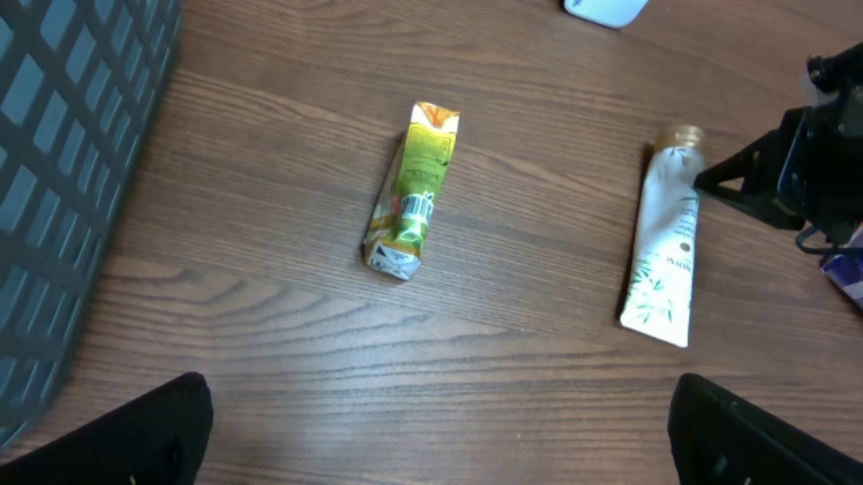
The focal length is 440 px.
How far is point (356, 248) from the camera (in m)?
0.353
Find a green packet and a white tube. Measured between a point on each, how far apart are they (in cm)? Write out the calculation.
Green packet: pixel (394, 243), depth ≈ 31.0 cm
White tube: pixel (654, 315), depth ≈ 38.9 cm
Difference across the image ≈ 23.4 cm
Depth difference = 38.9 − 31.0 = 7.9 cm
Total distance = √(difference across the image² + depth difference²) = √(23.4² + 7.9²) = 24.7 cm
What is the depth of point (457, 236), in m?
0.381
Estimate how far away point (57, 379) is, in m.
0.251
